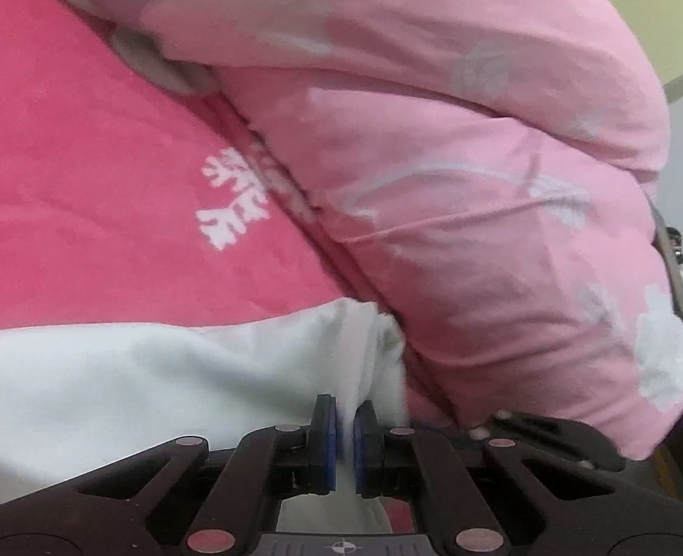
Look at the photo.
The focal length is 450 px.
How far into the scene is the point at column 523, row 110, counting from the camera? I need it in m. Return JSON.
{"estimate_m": 0.271}
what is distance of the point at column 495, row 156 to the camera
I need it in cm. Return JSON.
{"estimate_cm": 25.8}
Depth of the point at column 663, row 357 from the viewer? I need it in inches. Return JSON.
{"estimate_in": 10.5}
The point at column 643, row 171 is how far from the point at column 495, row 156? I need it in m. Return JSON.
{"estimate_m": 0.248}
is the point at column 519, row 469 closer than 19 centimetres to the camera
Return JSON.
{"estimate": true}
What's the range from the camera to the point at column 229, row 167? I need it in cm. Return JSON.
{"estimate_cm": 28.3}
